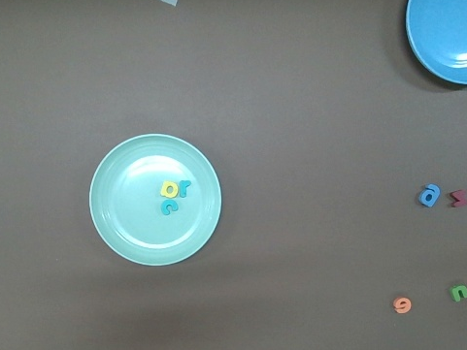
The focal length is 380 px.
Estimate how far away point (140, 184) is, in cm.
58.3
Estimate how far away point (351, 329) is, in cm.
61.7
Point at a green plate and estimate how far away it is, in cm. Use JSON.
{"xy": [125, 221], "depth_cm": 58.8}
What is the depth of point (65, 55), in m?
0.57
